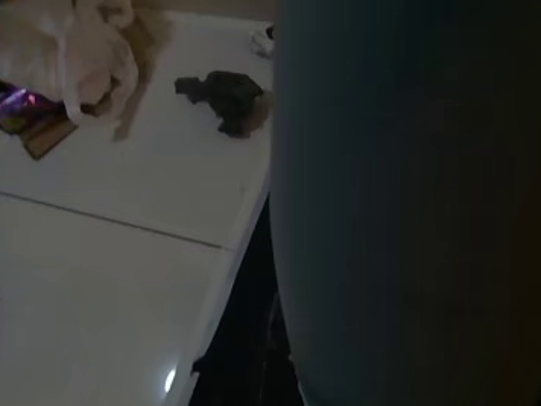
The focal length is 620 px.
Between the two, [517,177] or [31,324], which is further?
[31,324]

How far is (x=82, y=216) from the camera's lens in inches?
35.58

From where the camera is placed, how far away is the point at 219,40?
0.943 meters

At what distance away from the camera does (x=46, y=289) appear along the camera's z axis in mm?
877

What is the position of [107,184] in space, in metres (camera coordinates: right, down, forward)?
(-0.227, -0.025, 0.910)

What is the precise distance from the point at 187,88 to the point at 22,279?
1.143 ft

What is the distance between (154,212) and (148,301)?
12.5 centimetres

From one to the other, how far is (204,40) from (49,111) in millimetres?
248

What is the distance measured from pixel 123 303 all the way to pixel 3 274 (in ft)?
0.652

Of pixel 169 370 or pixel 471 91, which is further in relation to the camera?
pixel 169 370

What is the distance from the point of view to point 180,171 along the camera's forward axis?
2.888 ft

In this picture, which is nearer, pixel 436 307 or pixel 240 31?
pixel 436 307

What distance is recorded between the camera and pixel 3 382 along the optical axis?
84.4 centimetres

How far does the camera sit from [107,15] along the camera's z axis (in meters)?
0.966

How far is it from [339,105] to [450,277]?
0.059 feet

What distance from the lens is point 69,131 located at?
3.148 feet

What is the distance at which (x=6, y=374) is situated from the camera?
2.777ft

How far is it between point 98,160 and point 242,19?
11.63 inches

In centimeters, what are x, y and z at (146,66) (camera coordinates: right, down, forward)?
(-18.3, -20.6, 97.0)

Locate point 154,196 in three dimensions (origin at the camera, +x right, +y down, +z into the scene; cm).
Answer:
(-15.7, -0.8, 87.7)

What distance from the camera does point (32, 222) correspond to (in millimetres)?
926
